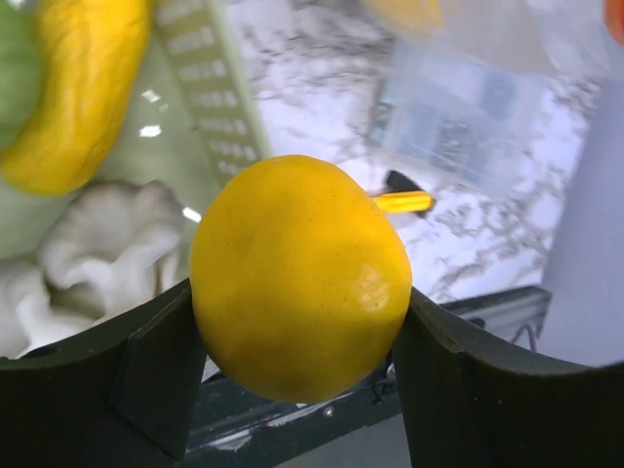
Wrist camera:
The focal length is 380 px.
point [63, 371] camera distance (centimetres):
6.1
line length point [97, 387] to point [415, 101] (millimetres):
352
